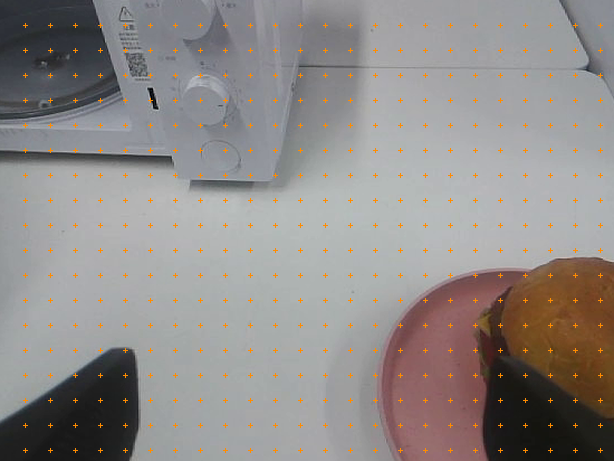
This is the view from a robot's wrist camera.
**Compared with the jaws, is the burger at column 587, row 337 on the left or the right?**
Right.

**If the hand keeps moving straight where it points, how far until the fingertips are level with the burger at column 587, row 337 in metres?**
0.155 metres.

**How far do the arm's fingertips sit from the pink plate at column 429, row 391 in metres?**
0.269 metres.

